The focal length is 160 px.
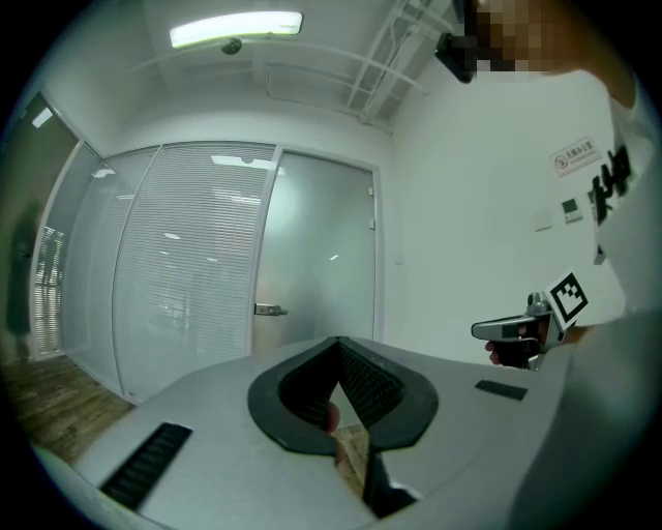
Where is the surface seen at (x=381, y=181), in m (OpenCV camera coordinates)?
(0.458, -0.756, 1.316)

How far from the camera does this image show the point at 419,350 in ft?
2.975

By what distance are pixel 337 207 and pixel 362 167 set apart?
0.517m

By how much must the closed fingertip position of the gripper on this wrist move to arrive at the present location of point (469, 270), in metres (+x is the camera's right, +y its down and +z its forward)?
(0.750, -0.012, 0.590)

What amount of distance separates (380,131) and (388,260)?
1.560m

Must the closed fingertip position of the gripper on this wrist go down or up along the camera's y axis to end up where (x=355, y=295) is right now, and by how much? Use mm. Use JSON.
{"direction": "down", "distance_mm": 184}

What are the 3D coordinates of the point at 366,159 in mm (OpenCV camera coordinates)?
(336, -994, 1325)

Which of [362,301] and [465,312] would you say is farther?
[362,301]

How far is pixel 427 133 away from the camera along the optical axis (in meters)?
1.003

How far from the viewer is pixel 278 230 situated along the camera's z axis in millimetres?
1037

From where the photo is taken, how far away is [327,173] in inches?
47.73

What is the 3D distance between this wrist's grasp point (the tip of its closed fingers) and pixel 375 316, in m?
1.091

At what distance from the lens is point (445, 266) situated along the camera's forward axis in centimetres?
85.4

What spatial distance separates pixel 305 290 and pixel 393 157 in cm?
163.0

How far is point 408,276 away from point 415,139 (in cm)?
130.2

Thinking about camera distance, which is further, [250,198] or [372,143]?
[372,143]

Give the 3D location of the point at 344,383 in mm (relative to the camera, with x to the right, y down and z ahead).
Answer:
(9, 85, 94)

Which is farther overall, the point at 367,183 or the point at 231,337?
the point at 367,183

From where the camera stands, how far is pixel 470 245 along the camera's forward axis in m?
0.707

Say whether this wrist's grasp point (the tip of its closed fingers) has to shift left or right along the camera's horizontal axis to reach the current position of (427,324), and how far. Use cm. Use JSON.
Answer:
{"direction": "right", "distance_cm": 62.6}

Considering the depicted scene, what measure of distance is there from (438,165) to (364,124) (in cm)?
107.9

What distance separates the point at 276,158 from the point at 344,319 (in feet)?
4.399

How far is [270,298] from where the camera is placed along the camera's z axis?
959mm

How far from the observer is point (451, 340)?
718mm

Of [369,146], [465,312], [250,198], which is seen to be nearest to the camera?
[465,312]

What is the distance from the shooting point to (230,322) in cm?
84.6

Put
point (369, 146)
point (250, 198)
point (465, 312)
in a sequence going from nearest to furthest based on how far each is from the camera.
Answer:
point (465, 312)
point (250, 198)
point (369, 146)
